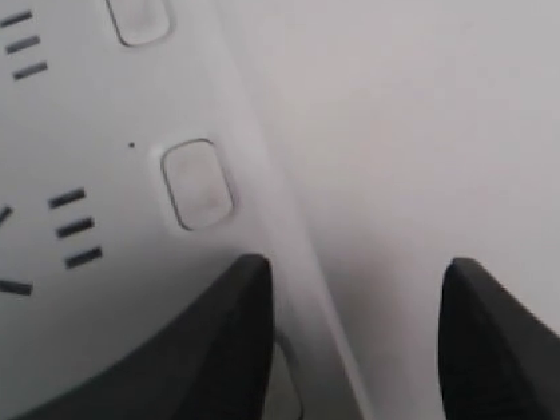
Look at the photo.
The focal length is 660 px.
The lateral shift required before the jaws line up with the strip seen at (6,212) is 6.8 cm to the left.
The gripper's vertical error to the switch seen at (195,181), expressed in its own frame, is 2.1 cm up.
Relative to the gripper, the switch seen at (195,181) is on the left.
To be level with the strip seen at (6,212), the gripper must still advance 1.8 cm.
